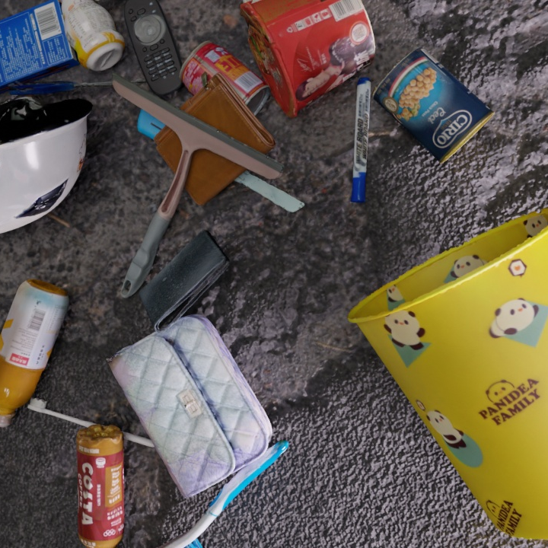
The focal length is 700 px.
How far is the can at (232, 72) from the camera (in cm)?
83.4
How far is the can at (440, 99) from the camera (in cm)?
77.3
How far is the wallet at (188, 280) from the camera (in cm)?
83.5
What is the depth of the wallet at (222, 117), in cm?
81.8
